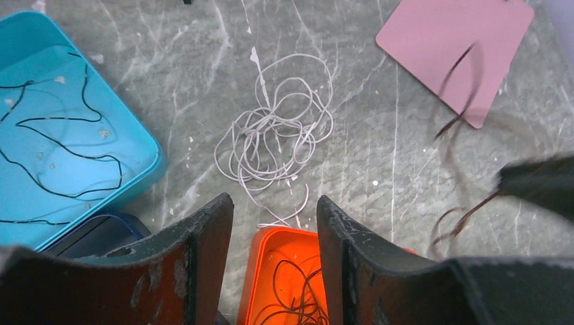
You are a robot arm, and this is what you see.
- the blue tray seen at (42,59) left/right of gripper: left
- distance, fingertips to the orange tray seen at (281,244): 201 mm
- end effector approach offset of the blue tray seen at (42,59): 195 mm
